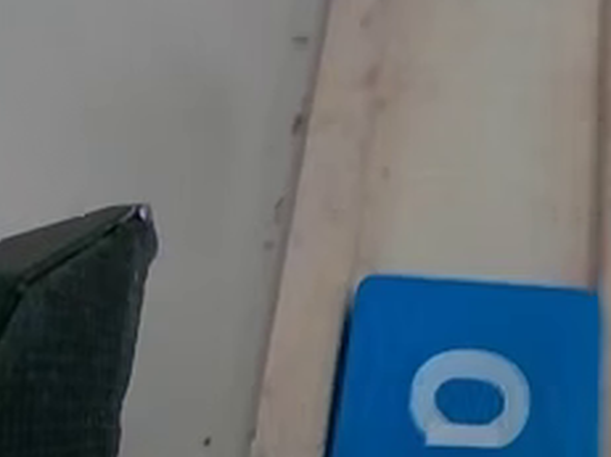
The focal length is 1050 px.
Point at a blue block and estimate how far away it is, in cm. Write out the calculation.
Position in the image: (466, 413)
Opposite edges: (339, 397), (598, 418)
Size in the image = sqrt((598 - 339)**2 + (418 - 397)**2) = 260 px
True size ~ 3.0 cm
Distance = focal length * true size / size in the image = 1050 * 3.0 / 260 = 12.1 cm
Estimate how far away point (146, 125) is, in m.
0.152
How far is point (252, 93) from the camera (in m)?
0.153
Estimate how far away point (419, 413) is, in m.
0.120
